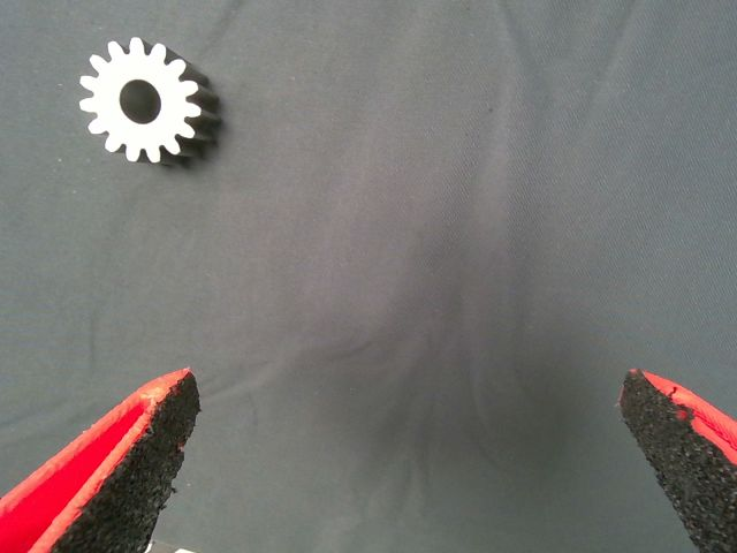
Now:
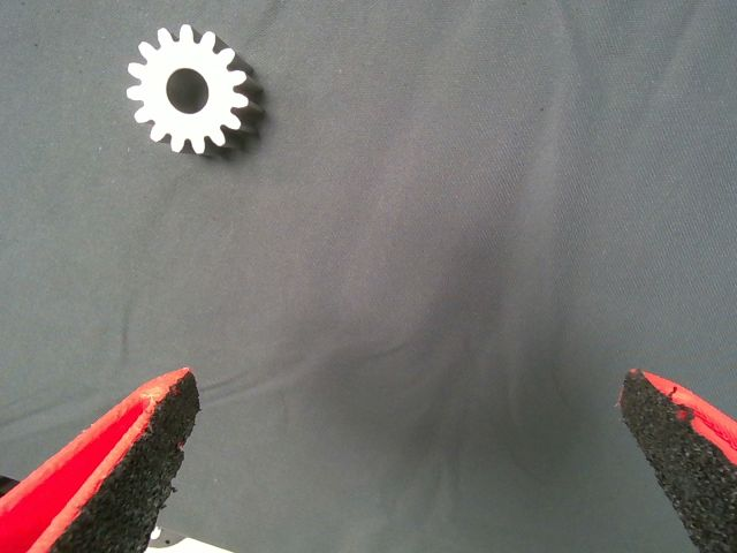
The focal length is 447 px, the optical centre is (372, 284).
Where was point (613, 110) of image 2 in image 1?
[559, 108]
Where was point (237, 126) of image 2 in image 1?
[191, 134]
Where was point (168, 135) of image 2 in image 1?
[124, 145]
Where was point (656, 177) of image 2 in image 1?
[604, 173]
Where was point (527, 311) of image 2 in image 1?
[487, 306]
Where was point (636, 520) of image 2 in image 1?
[603, 507]
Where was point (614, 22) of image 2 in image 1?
[555, 25]
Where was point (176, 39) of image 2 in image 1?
[127, 52]
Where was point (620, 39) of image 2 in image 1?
[561, 41]
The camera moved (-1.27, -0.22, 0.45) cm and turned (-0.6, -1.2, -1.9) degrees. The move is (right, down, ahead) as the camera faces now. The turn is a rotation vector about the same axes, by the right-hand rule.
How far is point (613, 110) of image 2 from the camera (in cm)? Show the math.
Same point in image 1: (559, 108)
Lens distortion: small
With the camera's turn undone = (559, 108) rotated by (0.6, 1.2, 1.9) degrees = (577, 107)
Disparity in x = 577 − 613 = -36 px
Pixels from centre = 577 − 372 = 205 px
Depth = (focal length × move right − pixels from centre × move ahead) ÷ disparity = (447 × (-1.27) − 205 × 0.45) ÷ (-36) = (-567.69 − 92.25) ÷ (-36) = -659.94 ÷ (-36) = 18.3 cm
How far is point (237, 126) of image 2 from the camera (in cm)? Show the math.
Same point in image 1: (191, 134)
Lens distortion: small
With the camera's turn undone = (191, 134) rotated by (0.6, 1.2, 1.9) degrees = (206, 124)
Disparity in x = 206 − 237 = -31 px
Pixels from centre = 206 − 372 = -166 px
Depth = (focal length × move right − pixels from centre × move ahead) ÷ disparity = (447 × (-1.27) − (-166) × 0.45) ÷ (-31) = (-567.69 − (-74.7)) ÷ (-31) = -492.99 ÷ (-31) = 15.9 cm
